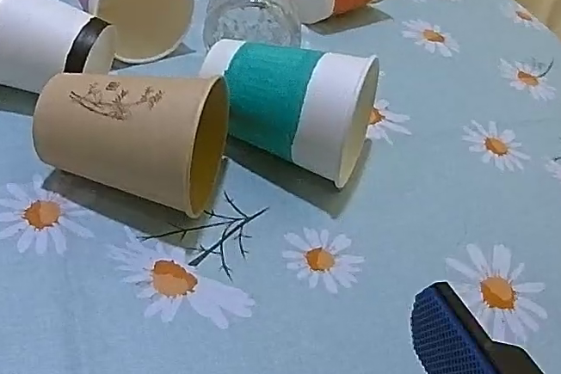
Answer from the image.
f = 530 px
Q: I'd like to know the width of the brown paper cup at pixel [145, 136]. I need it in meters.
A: 0.057 m
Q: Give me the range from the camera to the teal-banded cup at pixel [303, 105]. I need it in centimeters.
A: 26.8 cm
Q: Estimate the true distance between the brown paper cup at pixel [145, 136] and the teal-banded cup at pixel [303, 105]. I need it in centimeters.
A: 8.4 cm
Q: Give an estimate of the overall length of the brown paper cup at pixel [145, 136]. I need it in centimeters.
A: 10.3 cm
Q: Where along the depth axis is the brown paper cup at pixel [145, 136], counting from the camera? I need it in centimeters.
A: 23.9 cm
